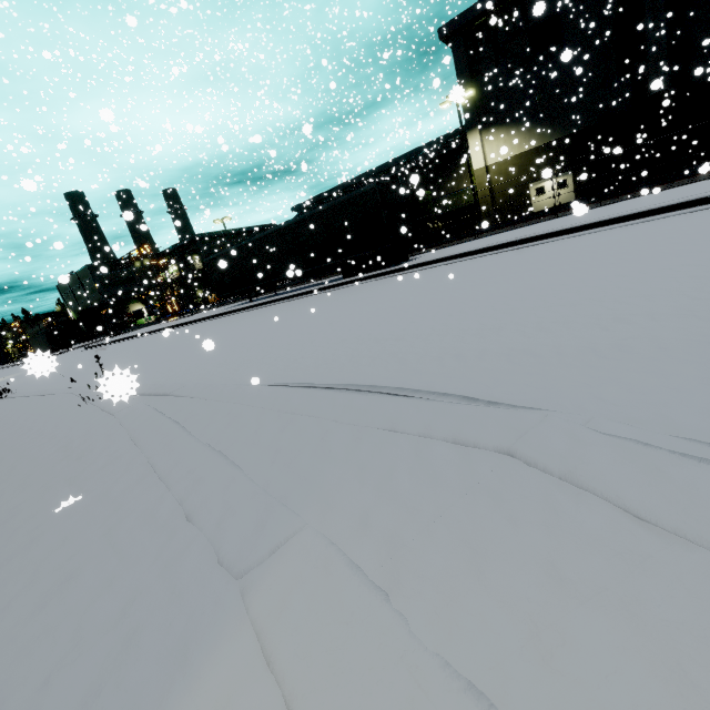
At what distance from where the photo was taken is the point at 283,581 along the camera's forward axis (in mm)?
1174

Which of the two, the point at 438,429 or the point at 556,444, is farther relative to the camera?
the point at 438,429

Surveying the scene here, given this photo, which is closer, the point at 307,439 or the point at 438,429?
the point at 438,429

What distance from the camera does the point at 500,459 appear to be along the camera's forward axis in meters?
1.45

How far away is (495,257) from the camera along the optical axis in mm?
10578

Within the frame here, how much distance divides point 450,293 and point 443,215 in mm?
29153

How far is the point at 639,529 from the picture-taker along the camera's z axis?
1005 mm

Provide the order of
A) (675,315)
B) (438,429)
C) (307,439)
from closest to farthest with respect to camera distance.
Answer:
(438,429) < (307,439) < (675,315)

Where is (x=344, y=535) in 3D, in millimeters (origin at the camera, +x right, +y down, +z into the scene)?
(-39, 664, 1307)

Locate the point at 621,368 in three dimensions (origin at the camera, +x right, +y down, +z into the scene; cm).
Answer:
(181, 9, 241)

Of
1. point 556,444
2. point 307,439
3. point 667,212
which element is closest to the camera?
point 556,444

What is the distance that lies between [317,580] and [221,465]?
1.18m

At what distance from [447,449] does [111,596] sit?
1.46m

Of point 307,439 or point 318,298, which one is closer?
point 307,439

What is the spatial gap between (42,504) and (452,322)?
175 inches

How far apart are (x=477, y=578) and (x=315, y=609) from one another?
48cm

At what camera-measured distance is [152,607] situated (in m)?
1.24

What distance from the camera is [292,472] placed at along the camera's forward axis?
1.82 m

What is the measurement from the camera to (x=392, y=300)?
8516mm

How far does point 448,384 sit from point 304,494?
171 cm

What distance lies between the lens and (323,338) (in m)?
6.36

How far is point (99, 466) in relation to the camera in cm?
270

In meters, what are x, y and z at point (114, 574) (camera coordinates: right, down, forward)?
(-1.00, 0.91, 1.48)
